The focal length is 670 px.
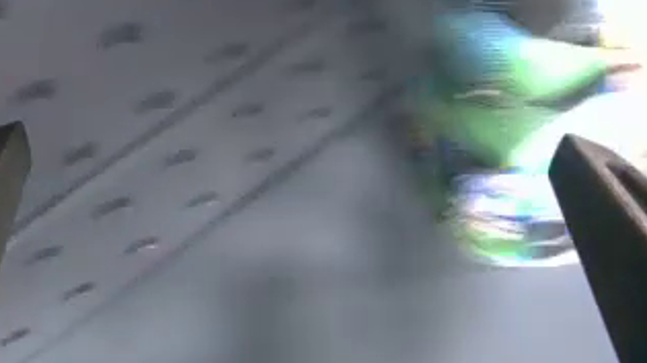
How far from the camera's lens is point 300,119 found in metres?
0.222

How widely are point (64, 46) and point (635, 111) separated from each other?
5.51 inches

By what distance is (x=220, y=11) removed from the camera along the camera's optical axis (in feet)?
0.561

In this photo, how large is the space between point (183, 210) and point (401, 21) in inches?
3.67

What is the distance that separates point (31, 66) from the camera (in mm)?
145

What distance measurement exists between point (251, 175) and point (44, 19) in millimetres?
96

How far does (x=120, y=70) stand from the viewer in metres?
0.161

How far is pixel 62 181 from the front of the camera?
170 millimetres

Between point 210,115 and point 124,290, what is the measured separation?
66 mm

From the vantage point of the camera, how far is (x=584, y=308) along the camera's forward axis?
205mm

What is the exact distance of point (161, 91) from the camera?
0.174m

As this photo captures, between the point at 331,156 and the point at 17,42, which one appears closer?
the point at 17,42

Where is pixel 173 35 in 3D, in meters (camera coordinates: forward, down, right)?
(0.166, -0.037, -0.038)

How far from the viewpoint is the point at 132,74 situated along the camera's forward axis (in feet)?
0.539

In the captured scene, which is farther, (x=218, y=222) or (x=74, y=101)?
(x=218, y=222)

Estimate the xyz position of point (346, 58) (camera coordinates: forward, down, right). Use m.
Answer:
(0.217, -0.039, 0.006)

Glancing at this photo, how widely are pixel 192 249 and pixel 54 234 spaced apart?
0.051 m

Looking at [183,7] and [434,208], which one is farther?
[434,208]

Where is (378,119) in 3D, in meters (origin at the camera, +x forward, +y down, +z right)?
(0.245, -0.022, 0.019)

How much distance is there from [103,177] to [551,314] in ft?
0.440

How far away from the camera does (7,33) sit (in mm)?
136
